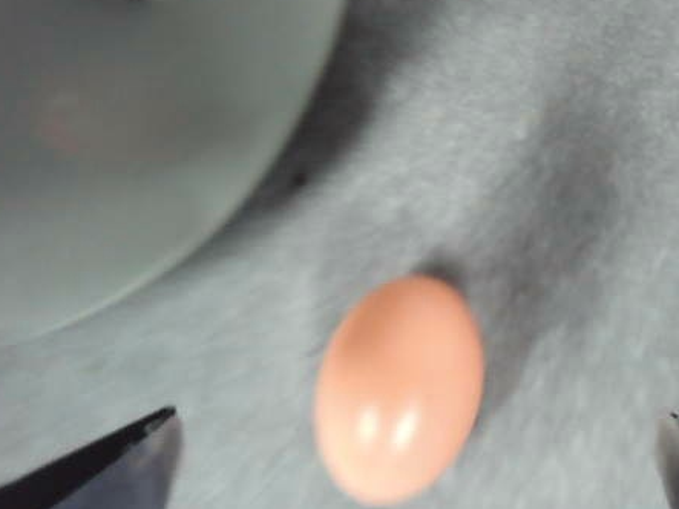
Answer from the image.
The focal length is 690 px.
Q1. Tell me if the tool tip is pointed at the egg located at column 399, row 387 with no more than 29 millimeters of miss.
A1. Yes

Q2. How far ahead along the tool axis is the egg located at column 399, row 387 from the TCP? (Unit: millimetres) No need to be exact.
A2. 34 millimeters

